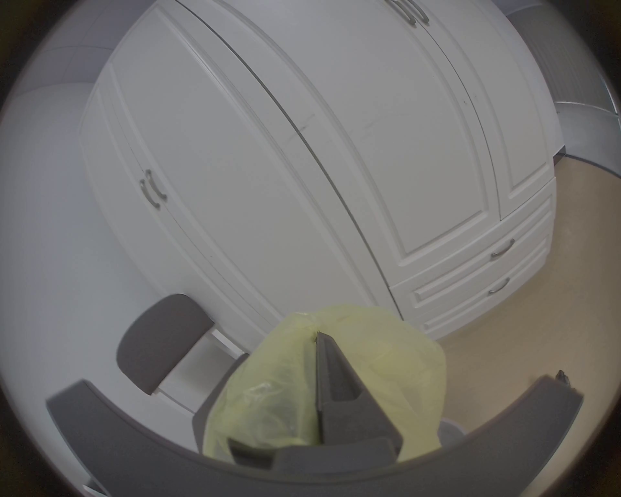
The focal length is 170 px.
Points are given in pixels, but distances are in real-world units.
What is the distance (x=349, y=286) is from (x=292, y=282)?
15.5 centimetres

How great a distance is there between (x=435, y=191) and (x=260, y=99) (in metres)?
0.415

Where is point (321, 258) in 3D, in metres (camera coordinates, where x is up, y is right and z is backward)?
(-0.021, 0.025, -0.405)

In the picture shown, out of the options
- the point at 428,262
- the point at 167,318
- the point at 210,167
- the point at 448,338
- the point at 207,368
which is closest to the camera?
the point at 210,167

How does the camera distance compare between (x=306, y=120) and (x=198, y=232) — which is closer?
(x=306, y=120)

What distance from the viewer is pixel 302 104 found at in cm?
25.7

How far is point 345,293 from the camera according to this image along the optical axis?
452 mm

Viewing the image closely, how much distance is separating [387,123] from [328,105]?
11.9 centimetres

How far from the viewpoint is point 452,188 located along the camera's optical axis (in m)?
0.297

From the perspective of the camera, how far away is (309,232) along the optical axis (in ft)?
1.236

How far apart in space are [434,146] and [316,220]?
30.3cm

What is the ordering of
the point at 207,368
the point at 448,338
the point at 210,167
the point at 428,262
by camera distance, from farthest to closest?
1. the point at 207,368
2. the point at 448,338
3. the point at 428,262
4. the point at 210,167

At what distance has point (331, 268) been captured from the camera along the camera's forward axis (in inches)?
16.38

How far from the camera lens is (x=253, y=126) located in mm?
280

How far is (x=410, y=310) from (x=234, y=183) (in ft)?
1.986

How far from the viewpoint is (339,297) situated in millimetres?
459

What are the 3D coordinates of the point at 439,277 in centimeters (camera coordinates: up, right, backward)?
(-7.9, 36.7, -40.3)

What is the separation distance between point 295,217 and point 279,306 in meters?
0.284

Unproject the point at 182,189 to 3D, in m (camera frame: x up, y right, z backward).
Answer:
(0.152, -0.328, -0.347)

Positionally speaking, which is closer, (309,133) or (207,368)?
(309,133)

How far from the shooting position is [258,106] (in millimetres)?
261

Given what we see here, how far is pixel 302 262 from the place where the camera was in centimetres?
41.5
